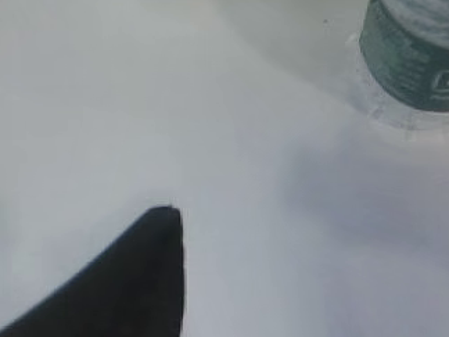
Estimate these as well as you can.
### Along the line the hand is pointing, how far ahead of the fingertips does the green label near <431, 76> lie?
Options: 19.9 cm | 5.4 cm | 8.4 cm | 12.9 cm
12.9 cm

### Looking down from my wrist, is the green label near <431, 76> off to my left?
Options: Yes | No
No

